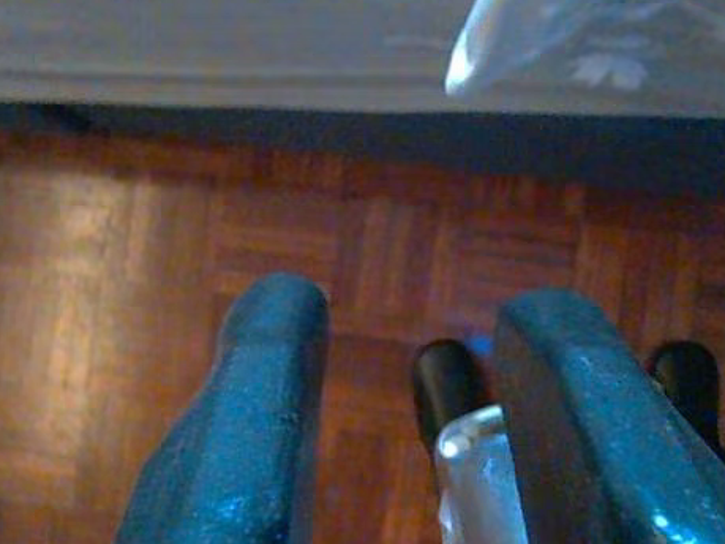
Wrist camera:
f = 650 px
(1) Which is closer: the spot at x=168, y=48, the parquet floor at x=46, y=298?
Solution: spot at x=168, y=48
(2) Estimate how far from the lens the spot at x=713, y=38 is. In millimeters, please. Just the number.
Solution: 276
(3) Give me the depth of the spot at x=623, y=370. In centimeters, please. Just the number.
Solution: 7.2
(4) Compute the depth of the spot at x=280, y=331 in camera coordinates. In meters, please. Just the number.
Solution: 0.077
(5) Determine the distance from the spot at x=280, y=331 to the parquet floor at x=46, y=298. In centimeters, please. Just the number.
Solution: 69.9
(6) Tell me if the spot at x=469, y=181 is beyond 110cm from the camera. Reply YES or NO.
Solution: NO
